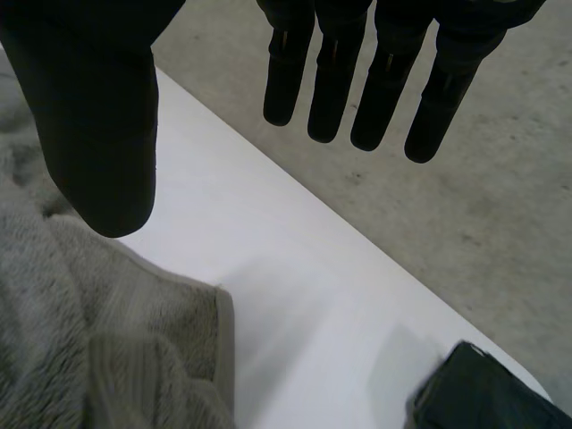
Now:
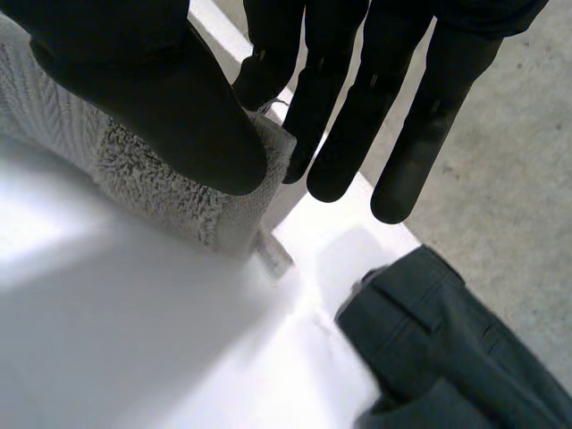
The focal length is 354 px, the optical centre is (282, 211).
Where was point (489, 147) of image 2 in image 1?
[502, 212]
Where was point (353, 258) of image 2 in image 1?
[400, 370]
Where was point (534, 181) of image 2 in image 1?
[555, 239]
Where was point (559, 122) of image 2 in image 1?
[564, 183]
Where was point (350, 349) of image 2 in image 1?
out of view
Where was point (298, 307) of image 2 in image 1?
out of view
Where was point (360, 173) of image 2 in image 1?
[383, 252]
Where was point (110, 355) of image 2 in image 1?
out of view
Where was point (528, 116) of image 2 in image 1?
[533, 180]
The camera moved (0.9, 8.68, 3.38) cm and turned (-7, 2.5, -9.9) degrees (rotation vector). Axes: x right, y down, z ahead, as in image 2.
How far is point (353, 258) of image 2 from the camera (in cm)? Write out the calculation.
In image 1: (400, 370)
Lens distortion: small
With the camera's turn undone = (400, 370) rotated by (7, -2.5, 9.9) degrees = (354, 334)
Parallax in y = 334 - 258 = 76 px
Pixels from centre = 334 - 211 = 123 px
Depth = (focal length * move down - pixels from centre * move ahead) / parallax = (354 * 8.68 - 123 * 3.38) / 76 = (3072.72 - 415.74) / 76 = 2656.98 / 76 = 35.0 cm
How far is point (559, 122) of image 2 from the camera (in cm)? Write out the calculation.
In image 1: (564, 183)
Lens distortion: small
With the camera's turn undone = (564, 183) rotated by (7, -2.5, 9.9) degrees = (546, 188)
Parallax in y = 188 - 122 = 66 px
Pixels from centre = 188 - 211 = -23 px
Depth = (focal length * move down - pixels from centre * move ahead) / parallax = (354 * 8.68 - (-23) * 3.38) / 66 = (3072.72 - (-77.74)) / 66 = 3150.46 / 66 = 47.7 cm
